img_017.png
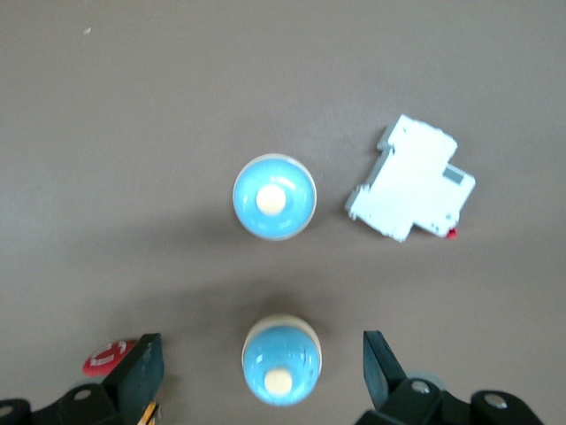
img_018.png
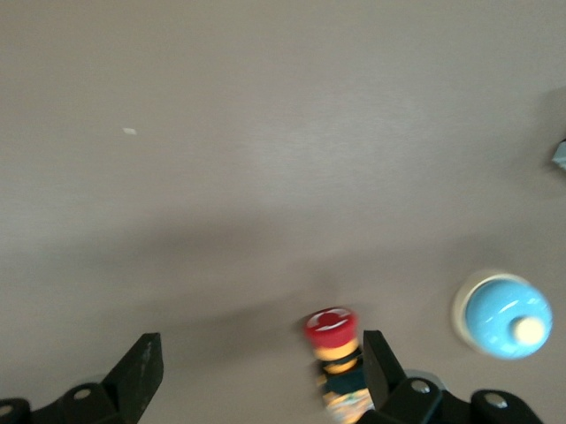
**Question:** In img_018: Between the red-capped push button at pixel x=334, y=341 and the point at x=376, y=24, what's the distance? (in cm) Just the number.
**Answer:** 23.6

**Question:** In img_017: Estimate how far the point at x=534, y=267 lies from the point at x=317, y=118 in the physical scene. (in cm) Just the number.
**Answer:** 20.5

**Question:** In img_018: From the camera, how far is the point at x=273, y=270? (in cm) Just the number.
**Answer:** 26.4

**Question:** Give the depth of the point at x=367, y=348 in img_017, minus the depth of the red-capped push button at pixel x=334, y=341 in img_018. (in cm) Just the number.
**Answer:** -9.9

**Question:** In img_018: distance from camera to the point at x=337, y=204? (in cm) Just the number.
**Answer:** 26.4

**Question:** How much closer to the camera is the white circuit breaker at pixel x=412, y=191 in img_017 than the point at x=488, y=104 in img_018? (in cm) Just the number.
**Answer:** 3.6

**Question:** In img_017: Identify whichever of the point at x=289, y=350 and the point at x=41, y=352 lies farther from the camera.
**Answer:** point at x=41, y=352

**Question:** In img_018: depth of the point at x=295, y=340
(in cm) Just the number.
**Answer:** 26.9

